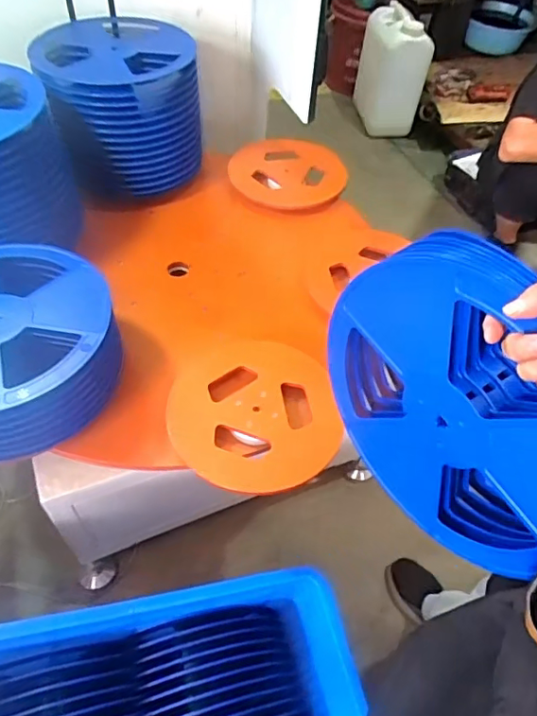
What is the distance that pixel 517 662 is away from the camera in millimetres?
388

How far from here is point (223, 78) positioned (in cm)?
146.6

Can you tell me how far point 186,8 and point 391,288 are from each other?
4.007ft

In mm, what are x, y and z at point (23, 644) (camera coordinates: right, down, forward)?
(-330, 386, 721)

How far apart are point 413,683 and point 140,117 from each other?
3.466ft

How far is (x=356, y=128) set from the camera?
8.120 ft

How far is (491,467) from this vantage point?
0.49 meters

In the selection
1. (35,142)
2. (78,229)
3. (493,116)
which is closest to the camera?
(35,142)

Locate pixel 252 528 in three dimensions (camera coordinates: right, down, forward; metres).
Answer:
(-0.035, 0.380, 1.198)

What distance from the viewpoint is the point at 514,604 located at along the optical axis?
520 millimetres

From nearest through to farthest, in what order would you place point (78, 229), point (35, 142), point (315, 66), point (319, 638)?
1. point (319, 638)
2. point (35, 142)
3. point (78, 229)
4. point (315, 66)

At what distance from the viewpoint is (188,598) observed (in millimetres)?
767

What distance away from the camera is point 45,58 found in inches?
40.42

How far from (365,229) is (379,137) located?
1.45 meters

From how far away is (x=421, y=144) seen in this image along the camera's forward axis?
2.33 metres

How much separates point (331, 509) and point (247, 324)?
0.52 meters

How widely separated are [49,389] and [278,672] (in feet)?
1.83

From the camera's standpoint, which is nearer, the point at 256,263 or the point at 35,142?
the point at 35,142

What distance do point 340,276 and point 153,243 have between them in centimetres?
39.9

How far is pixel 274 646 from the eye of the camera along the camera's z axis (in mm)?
856

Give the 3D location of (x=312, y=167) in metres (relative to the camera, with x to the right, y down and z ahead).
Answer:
(0.104, -0.448, 1.268)

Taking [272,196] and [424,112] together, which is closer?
[272,196]
